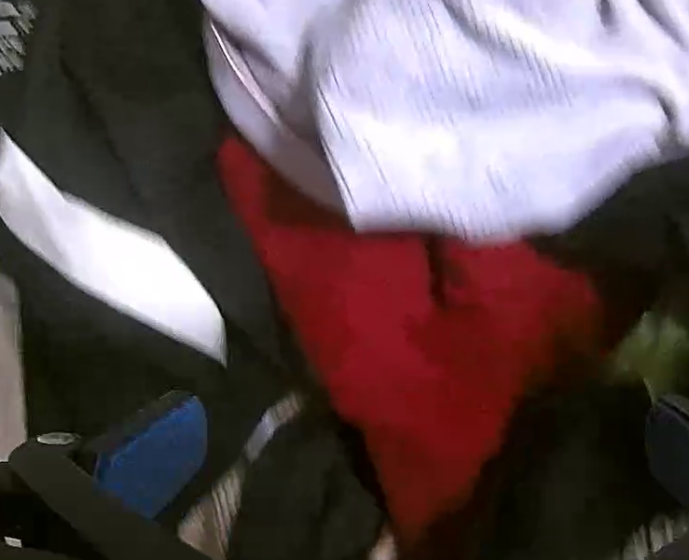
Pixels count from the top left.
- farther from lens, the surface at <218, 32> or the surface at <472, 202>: the surface at <218, 32>
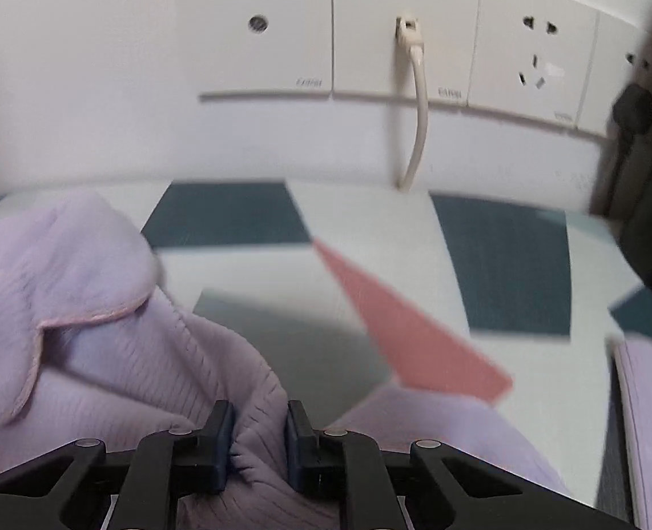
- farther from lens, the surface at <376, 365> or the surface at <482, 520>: the surface at <376, 365>
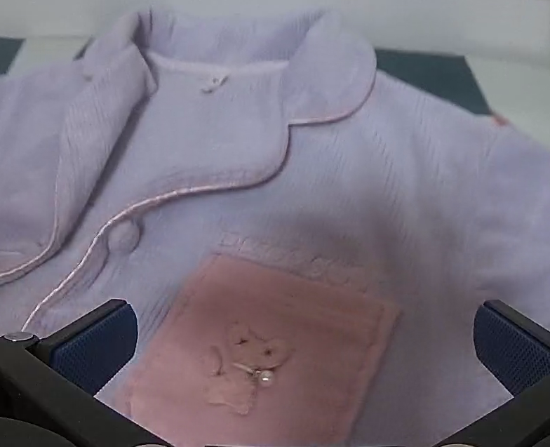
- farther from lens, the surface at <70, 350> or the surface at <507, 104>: the surface at <507, 104>
